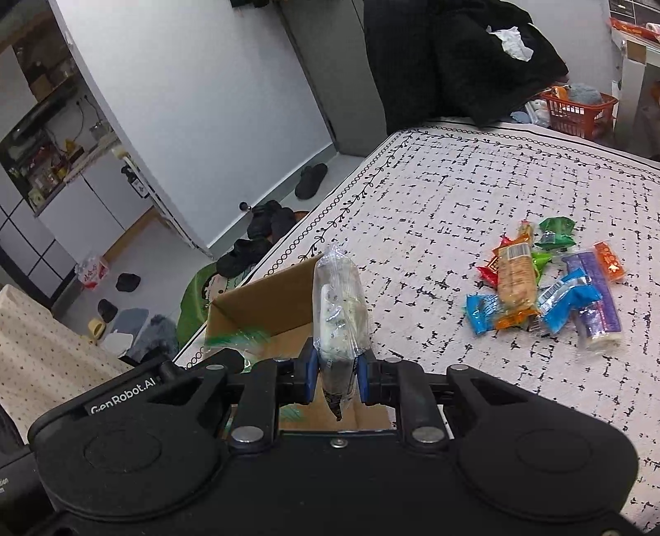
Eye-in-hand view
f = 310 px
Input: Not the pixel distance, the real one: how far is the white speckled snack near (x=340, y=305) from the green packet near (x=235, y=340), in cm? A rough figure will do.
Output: approx. 25 centimetres
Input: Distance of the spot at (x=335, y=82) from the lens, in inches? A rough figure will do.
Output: approx. 50 inches
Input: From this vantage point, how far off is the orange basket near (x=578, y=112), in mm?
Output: approx. 389 millimetres
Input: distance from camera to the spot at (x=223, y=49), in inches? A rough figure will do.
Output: approx. 40 inches
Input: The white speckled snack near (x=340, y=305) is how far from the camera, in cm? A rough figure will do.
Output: approx. 13 centimetres
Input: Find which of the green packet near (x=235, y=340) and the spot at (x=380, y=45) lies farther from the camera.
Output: the spot at (x=380, y=45)
